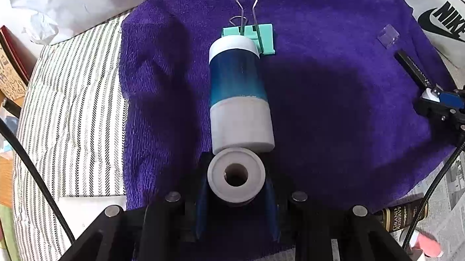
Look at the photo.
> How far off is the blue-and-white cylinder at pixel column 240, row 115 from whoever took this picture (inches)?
Around 4.1 in.
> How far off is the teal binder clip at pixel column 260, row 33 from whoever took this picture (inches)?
Around 6.2 in.
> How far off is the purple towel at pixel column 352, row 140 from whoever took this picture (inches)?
Around 5.3 in.
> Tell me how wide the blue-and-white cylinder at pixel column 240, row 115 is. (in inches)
About 1.2 in, judging by the image.
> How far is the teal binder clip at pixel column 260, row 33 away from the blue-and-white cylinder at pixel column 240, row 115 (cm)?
About 8.4 cm apart.
